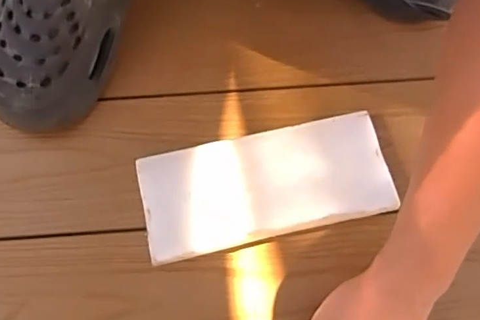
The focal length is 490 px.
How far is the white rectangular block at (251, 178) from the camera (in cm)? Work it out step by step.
Endpoints: (143, 213), (384, 158)
Actual size ≈ 23.7 cm
Size in pixels = √((384 − 143)² + (213 − 158)²) = 247 px
Distance from the camera = focal length × actual size ÷ size in pixels = 490 × 23.7 ÷ 247 = 47.0 cm
